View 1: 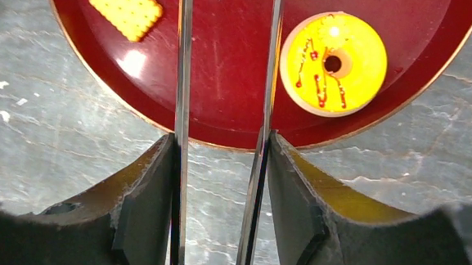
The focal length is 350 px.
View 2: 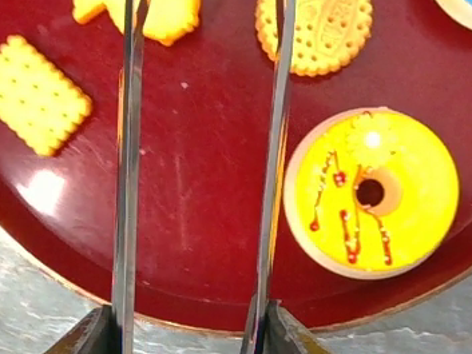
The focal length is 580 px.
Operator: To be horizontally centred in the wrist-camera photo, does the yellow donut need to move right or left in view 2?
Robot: left
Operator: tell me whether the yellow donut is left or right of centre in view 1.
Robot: right
